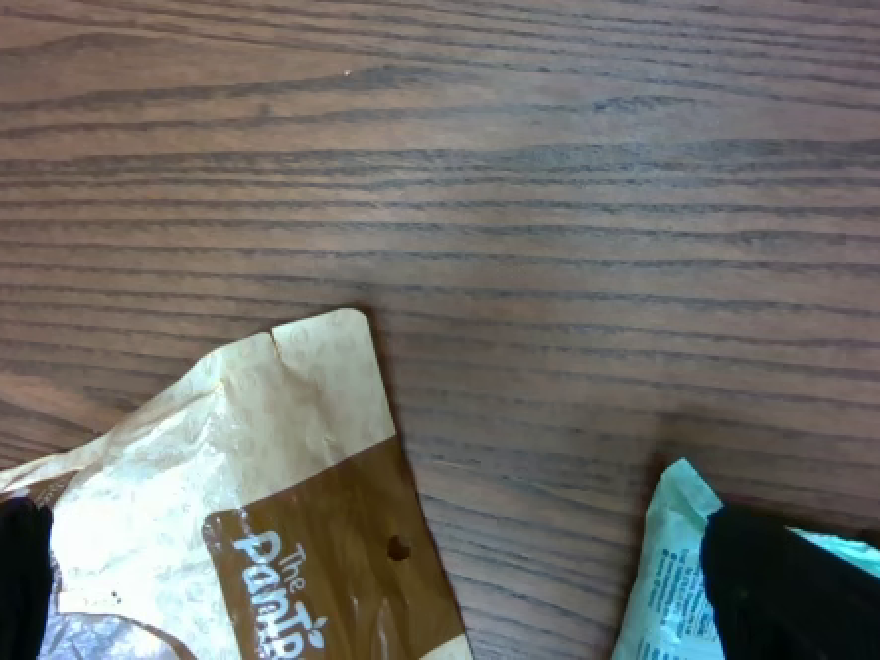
What is the full left/right, up/down, forward/back move of the jaws toward the brown snack bag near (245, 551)? [meters] Answer: left: 0.042m, then down: 0.068m, then forward: 0.063m
